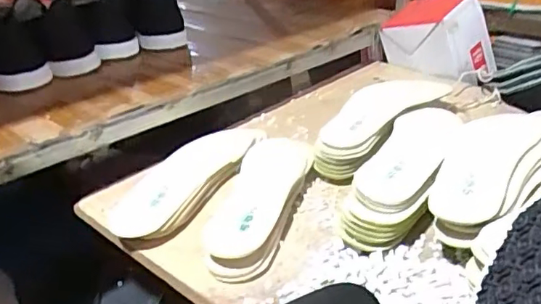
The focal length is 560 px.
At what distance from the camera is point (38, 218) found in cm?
96.7

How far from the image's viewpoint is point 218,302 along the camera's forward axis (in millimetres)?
519

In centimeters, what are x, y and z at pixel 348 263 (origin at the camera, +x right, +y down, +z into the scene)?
(7.7, 10.9, 53.8)

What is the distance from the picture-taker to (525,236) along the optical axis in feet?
0.620

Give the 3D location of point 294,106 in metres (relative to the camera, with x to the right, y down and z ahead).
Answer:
(0.038, -0.071, 0.871)

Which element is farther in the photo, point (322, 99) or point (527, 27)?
point (527, 27)

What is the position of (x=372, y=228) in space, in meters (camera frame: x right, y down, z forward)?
(0.100, 0.074, 0.532)

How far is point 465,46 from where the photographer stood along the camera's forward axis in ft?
2.952

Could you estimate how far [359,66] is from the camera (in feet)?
3.228

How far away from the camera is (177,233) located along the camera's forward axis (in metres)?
0.616

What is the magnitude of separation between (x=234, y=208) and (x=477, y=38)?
534 millimetres

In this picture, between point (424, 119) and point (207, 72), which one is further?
point (207, 72)

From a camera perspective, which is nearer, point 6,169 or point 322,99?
point 6,169

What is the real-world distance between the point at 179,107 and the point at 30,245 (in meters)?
0.415

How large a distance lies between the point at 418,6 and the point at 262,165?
0.465 meters

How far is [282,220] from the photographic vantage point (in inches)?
23.29

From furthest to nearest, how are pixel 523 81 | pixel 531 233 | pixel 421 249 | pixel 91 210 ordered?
1. pixel 523 81
2. pixel 91 210
3. pixel 421 249
4. pixel 531 233

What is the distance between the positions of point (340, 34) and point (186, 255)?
20.11 inches

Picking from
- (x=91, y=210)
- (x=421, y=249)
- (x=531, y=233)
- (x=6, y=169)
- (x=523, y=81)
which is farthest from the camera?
(x=523, y=81)

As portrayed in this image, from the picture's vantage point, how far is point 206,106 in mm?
761

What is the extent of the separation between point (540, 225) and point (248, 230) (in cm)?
40.9

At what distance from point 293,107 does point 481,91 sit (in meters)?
0.298

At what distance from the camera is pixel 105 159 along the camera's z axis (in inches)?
42.23
